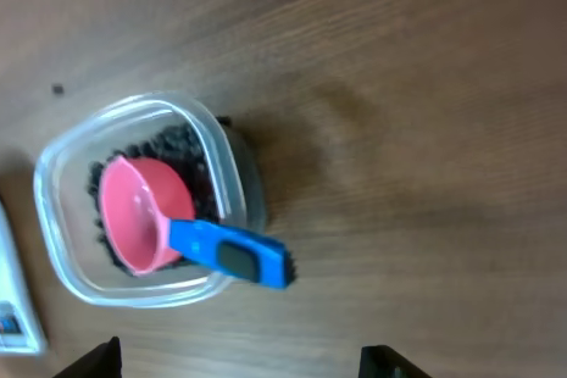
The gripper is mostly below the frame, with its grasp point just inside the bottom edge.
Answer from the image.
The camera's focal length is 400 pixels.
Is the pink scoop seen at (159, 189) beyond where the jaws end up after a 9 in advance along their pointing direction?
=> no
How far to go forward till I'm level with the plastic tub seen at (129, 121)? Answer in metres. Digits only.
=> 0.164
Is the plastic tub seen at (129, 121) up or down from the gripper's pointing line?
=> up
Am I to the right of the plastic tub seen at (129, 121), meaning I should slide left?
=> yes
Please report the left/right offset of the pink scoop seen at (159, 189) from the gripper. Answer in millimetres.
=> left by 53
